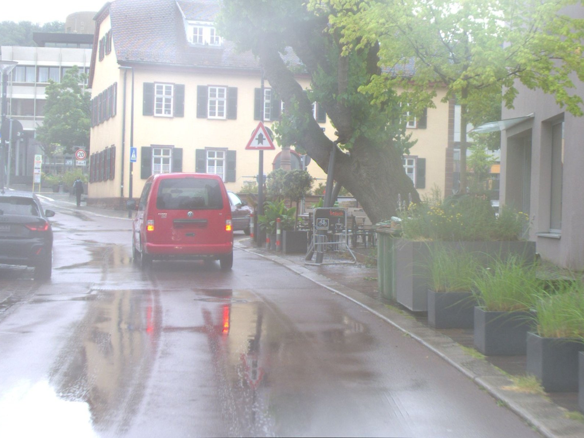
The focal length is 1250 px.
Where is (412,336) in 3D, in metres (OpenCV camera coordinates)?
(1.29, 1.24, 13.31)

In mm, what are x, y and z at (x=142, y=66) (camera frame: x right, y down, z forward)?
(-7189, -7266, 60014)

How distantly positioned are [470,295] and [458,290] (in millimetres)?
208

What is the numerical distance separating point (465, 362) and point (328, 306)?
19.2 feet

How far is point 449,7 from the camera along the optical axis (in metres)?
14.8

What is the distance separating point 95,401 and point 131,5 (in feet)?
183

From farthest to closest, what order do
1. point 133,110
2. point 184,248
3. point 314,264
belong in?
point 133,110 > point 314,264 > point 184,248

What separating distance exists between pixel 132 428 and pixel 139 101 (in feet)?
174

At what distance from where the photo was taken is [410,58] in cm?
1571

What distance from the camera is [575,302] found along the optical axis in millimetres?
9344

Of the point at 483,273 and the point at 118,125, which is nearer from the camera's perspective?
the point at 483,273

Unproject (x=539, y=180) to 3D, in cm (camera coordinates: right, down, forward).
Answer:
(610, -94, 3083)

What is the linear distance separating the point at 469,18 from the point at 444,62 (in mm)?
826

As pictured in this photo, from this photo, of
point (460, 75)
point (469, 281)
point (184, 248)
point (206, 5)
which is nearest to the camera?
point (469, 281)

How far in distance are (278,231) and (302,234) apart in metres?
1.85

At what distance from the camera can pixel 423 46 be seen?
50.2 feet

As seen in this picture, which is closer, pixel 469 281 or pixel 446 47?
pixel 469 281

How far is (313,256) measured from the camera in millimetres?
26450

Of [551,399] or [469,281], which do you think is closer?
[551,399]

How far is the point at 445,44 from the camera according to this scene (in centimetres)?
1688

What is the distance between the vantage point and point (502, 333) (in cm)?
1130

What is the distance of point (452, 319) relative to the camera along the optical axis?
13615mm

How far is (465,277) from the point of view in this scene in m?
13.8
